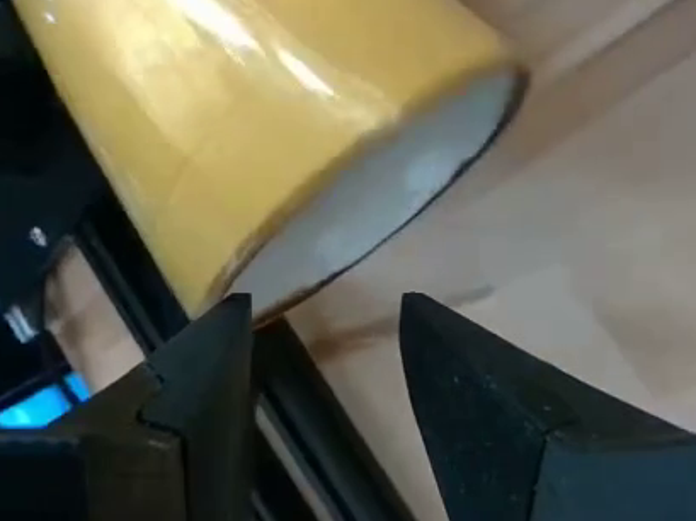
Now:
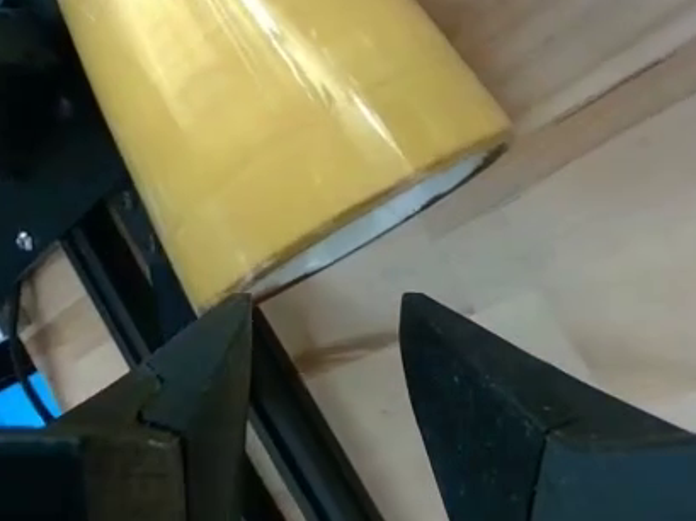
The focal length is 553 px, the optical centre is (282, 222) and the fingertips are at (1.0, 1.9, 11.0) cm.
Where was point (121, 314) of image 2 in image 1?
[135, 306]
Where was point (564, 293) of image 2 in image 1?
[589, 266]
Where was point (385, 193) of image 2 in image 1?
[354, 154]
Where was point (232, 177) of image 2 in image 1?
[192, 159]
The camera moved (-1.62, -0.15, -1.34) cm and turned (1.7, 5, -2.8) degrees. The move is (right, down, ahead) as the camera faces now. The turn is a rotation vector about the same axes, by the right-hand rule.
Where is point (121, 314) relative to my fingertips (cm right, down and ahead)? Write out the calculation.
In image 1: (135, 306)
Lens distortion: small
With the camera's turn undone = (135, 306) rotated by (-1.7, -5, 2.8) degrees = (77, 317)
Disparity in x = 77 - 121 = -44 px
Pixels from centre = 77 - 282 = -205 px
Depth = (focal length * move right - pixels from centre * move ahead) / disparity = (553 * (-1.62) - (-205) * (-1.34)) / (-44) = (-895.86 - 274.7) / (-44) = -1170.56 / (-44) = 26.6 cm
Right of the camera = (x - centre x) * depth / focal length = (121 - 282) * 26.6 / 553 = -7.7 cm
Down from the camera = (y - centre y) * depth / focal length = (314 - 222) * 26.6 / 553 = 4.4 cm
Offset = (right, down, depth) - fingertips = (-7.7, 4.4, 26.6) - (1.0, 1.9, 11.0) = (-8.7, 2.5, 15.6) cm
Would closing now pinch that exact spot? no
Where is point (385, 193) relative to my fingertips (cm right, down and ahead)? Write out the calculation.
In image 1: (354, 154)
Lens distortion: small
With the camera's turn undone = (354, 154) rotated by (-1.7, -5, 2.8) degrees = (308, 173)
Disparity in x = 308 - 385 = -77 px
Pixels from centre = 308 - 282 = 26 px
Depth = (focal length * move right - pixels from centre * move ahead) / disparity = (553 * (-1.62) - 26 * (-1.34)) / (-77) = (-895.86 - (-34.84)) / (-77) = -861.02 / (-77) = 11.2 cm
Right of the camera = (x - centre x) * depth / focal length = (385 - 282) * 11.2 / 553 = 2.1 cm
Down from the camera = (y - centre y) * depth / focal length = (193 - 222) * 11.2 / 553 = -0.6 cm
Offset = (right, down, depth) - fingertips = (2.1, -0.6, 11.2) - (1.0, 1.9, 11.0) = (1.1, -2.5, 0.2) cm
Would closing now pinch that exact spot? no
